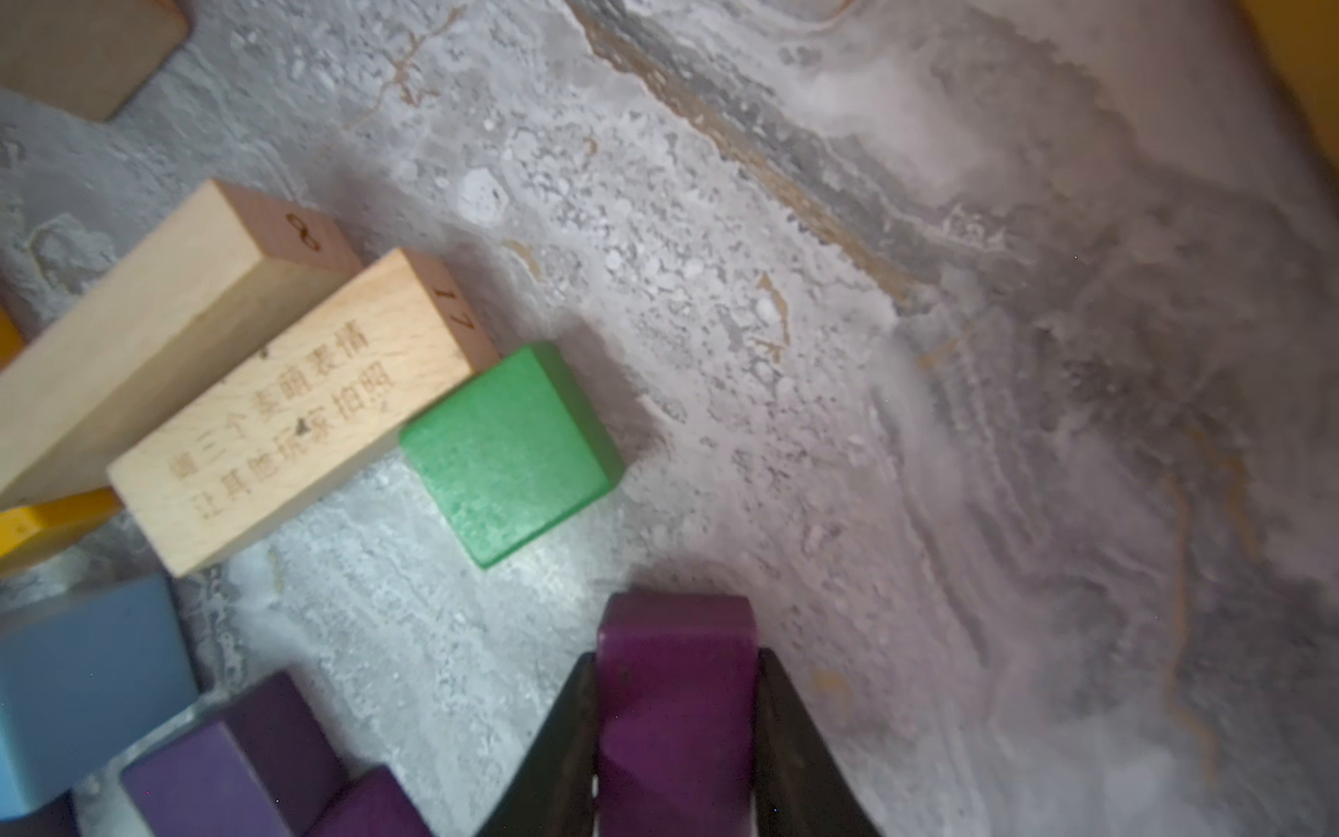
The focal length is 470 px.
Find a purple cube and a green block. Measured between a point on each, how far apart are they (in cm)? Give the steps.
Purple cube: pixel (253, 774), depth ≈ 9.7 cm
Green block: pixel (513, 455), depth ≈ 8.5 cm
Offset across the image ≈ 8.6 cm
Depth offset = 9.7 − 8.5 = 1.2 cm
Straight-line distance = √(offset across the image² + depth offset²) = √(8.6² + 1.2²) = 8.7 cm
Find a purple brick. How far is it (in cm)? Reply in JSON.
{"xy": [676, 652], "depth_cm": 8.5}
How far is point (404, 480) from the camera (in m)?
0.103
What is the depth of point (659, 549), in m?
0.101
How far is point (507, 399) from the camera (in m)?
0.084
